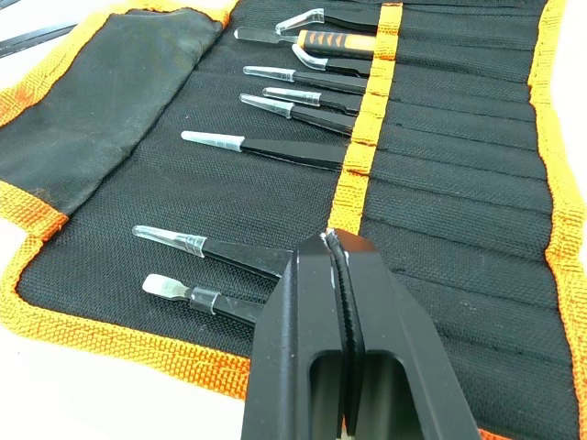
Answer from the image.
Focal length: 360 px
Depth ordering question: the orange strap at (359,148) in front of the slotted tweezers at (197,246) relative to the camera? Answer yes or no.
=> No.
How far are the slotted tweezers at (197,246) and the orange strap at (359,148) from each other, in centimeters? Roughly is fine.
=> Around 7 cm.
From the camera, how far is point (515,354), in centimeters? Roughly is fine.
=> Around 9 cm.
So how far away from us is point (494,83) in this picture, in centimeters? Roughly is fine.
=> Around 16 cm.
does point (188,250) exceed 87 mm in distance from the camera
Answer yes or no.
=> Yes.
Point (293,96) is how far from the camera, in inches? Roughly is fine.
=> Around 6 in.
